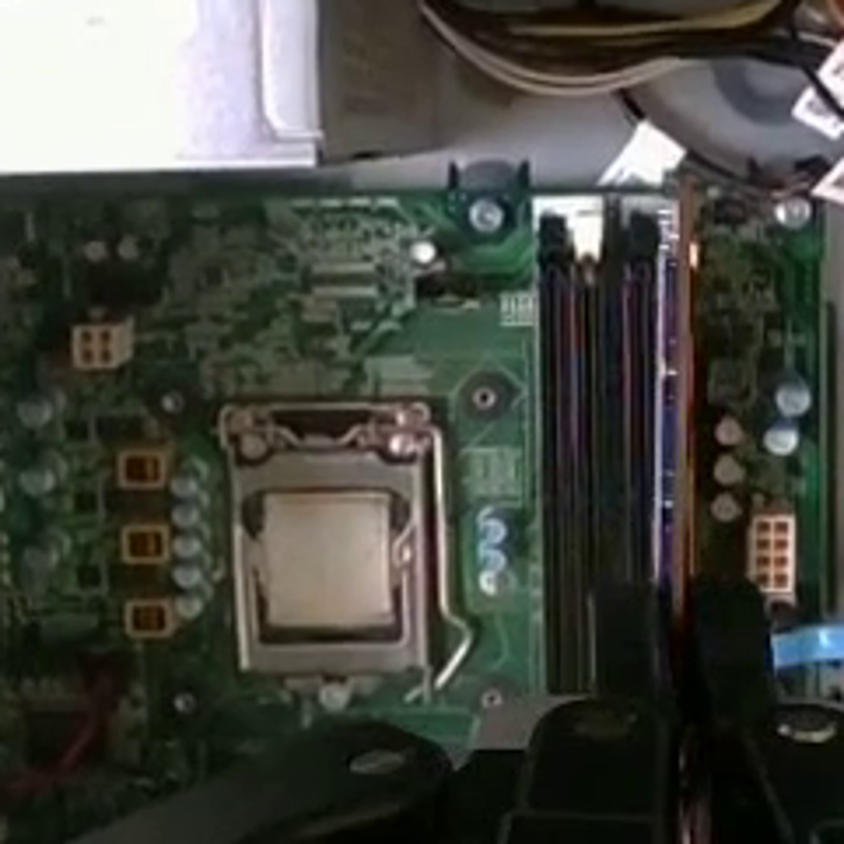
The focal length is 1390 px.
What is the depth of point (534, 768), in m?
0.109
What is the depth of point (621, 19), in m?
0.326
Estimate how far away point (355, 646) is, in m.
0.333
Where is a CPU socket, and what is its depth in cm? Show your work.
Position in the image: (337, 485)
Endpoints: (329, 404), (329, 674)
Size in the image = 674 − 404 = 270 px
Physical size ≈ 6.6 cm
Distance = focal length × physical size ÷ size in the image = 1390 × 6.6 ÷ 270 = 34.0 cm
